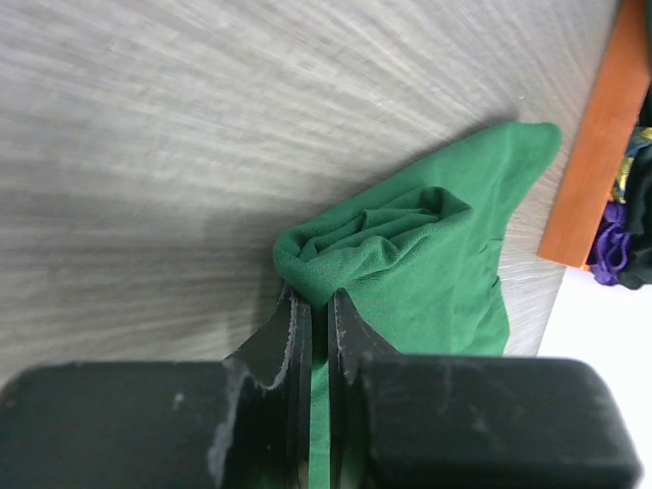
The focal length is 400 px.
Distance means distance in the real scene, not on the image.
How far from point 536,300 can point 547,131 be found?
12.91 inches

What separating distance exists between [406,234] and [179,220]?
105mm

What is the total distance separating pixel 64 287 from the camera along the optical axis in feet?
0.34

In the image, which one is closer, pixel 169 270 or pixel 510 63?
pixel 169 270

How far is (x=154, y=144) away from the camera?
0.11 m

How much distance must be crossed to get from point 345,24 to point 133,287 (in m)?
0.12

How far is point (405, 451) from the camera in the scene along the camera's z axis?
0.03m

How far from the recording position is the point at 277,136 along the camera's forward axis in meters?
0.14

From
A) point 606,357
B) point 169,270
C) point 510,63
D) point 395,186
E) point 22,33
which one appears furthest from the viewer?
point 606,357

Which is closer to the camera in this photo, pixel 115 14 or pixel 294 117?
pixel 115 14

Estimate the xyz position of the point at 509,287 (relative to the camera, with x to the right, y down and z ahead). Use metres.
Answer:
(0.192, 0.043, 0.417)

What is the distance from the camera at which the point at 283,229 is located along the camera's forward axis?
155mm

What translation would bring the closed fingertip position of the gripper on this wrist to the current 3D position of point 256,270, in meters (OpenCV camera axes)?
(-0.023, -0.009, 0.001)

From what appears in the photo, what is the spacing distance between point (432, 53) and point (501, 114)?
109 millimetres

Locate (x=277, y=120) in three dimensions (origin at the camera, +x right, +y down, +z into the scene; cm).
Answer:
(-1.7, -4.4, 13.8)

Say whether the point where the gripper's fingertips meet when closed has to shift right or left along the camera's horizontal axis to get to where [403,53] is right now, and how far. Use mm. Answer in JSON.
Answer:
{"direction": "right", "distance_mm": 38}

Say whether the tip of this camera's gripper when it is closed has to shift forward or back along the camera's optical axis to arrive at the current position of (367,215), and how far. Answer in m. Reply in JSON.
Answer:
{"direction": "forward", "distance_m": 0.029}

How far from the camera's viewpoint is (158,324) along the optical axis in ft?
0.41

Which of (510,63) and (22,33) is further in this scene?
(510,63)

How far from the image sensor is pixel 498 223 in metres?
0.31

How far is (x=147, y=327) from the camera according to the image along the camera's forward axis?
0.405 ft

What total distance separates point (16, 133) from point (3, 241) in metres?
0.03

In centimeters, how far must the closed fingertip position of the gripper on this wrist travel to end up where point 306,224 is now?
2.9

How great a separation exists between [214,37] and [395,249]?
0.11 m

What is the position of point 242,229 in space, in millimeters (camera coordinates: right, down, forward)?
(-29, -6, 140)

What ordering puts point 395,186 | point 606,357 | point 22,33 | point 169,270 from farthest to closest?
1. point 606,357
2. point 395,186
3. point 169,270
4. point 22,33

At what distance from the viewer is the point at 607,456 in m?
0.03
